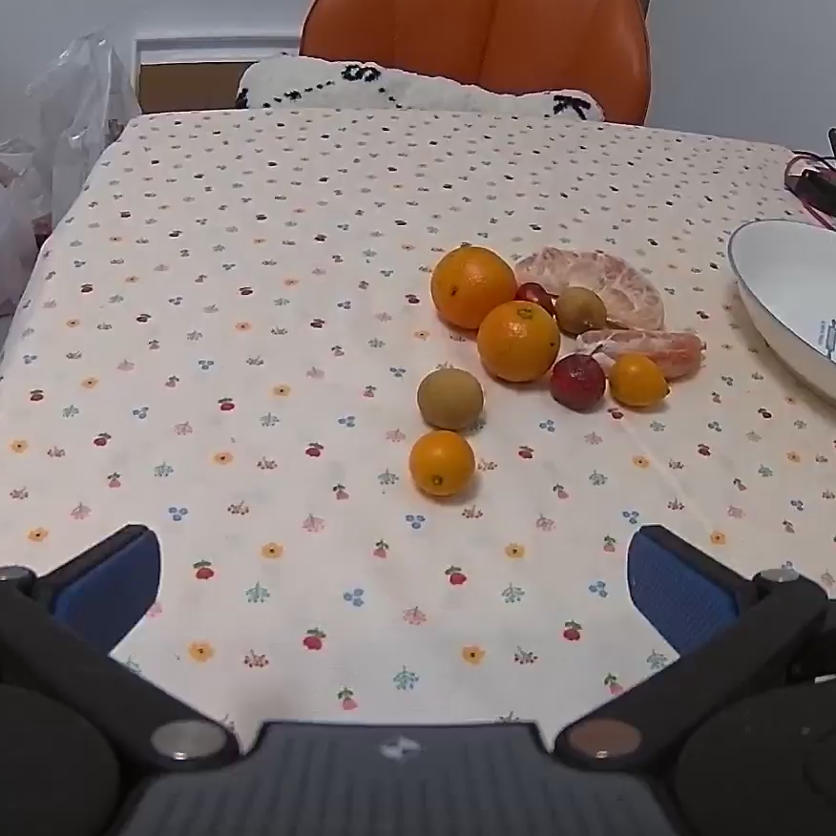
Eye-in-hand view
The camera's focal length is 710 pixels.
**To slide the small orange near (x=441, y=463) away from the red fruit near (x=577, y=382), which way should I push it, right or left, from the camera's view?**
Left

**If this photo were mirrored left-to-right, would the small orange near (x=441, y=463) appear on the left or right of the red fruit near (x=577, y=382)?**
Right

